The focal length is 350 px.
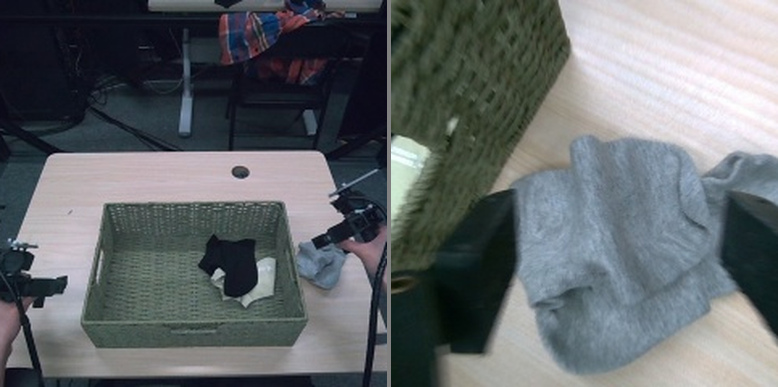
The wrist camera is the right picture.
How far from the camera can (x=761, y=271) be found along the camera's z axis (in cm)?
8.1

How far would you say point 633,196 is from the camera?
18.9 cm

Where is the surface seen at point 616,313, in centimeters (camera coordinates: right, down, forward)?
(1.7, 6.3, 18.2)

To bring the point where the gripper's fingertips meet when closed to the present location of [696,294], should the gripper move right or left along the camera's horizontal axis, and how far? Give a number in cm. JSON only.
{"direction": "right", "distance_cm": 4.8}

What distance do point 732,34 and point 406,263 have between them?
20.6 centimetres

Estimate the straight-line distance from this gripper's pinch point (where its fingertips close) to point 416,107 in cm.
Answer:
7.4

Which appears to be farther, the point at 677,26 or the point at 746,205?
the point at 677,26

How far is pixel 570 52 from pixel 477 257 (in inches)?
6.63

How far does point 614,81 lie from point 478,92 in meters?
0.09

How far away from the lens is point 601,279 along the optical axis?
0.18 m

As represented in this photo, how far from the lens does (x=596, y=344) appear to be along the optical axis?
18.4 centimetres

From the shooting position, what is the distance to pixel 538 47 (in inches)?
6.66

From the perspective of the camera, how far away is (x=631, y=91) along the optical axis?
20.0 centimetres

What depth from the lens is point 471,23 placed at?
0.12 metres

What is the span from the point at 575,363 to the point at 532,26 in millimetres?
166

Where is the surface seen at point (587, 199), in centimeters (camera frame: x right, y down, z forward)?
(0.1, 0.3, 18.0)

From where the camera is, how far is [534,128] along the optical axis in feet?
0.68

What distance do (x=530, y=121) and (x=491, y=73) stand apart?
0.06 meters

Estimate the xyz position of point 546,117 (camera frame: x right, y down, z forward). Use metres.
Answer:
(-0.022, -0.045, 0.206)

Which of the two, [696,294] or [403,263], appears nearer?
[403,263]

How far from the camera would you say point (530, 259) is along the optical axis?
194 millimetres

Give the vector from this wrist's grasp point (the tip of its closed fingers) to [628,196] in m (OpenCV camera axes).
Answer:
(0.014, -0.005, 0.077)

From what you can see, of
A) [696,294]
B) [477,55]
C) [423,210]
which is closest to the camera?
[477,55]

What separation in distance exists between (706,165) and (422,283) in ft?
0.54

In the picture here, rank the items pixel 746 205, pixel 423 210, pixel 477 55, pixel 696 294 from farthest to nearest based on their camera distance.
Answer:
1. pixel 696 294
2. pixel 423 210
3. pixel 477 55
4. pixel 746 205

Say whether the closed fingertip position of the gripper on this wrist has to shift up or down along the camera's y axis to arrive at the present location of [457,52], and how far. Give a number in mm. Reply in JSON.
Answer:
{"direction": "up", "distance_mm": 54}

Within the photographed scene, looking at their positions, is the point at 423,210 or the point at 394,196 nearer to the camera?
the point at 423,210
